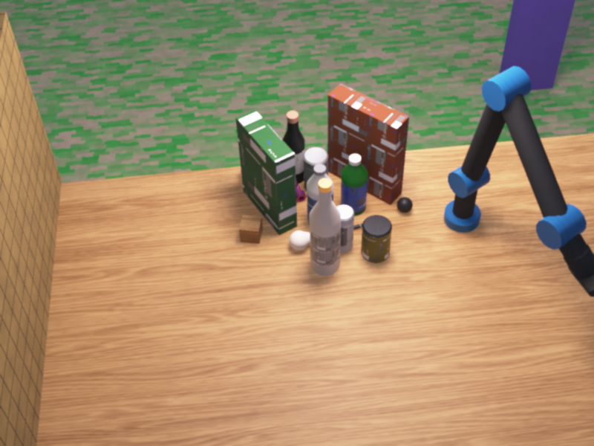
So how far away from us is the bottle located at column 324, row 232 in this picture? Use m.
about 2.09 m

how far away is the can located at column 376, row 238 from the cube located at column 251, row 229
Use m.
about 0.33 m

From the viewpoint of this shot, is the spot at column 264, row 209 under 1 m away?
no

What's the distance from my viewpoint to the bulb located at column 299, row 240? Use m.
about 2.24 m

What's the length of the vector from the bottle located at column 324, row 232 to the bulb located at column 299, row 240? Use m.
about 0.16 m

